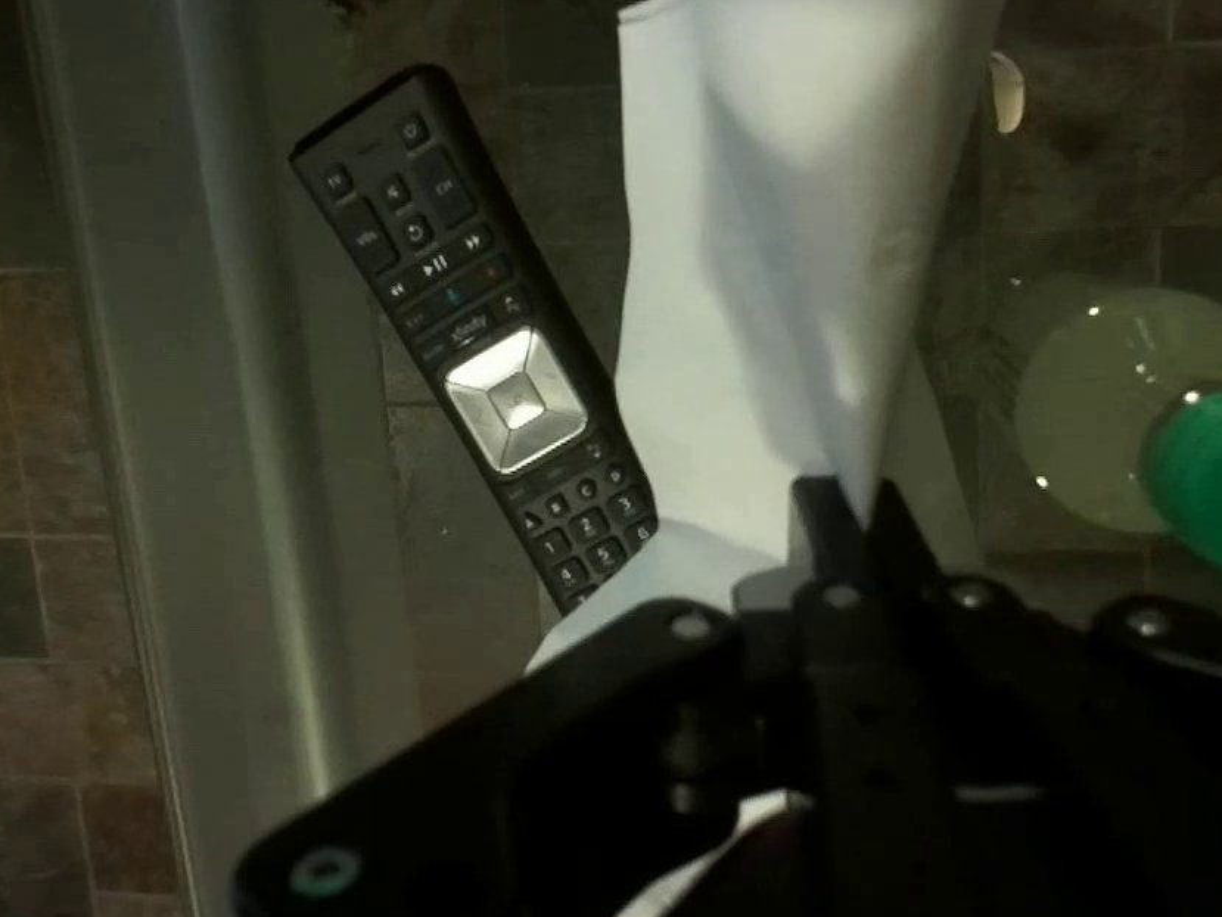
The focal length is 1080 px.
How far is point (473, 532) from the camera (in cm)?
36.9
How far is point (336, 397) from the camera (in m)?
0.371
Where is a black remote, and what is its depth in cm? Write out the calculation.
Position in the image: (395, 170)
Edges: (426, 377), (561, 295)
Size in pixels = √((561 - 426)² + (377 - 295)²) = 158 px
Physical size ≈ 4.5 cm
Depth = focal length × physical size / size in pixels = 1080 × 4.5 / 158 = 30.8 cm
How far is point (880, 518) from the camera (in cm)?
15.2
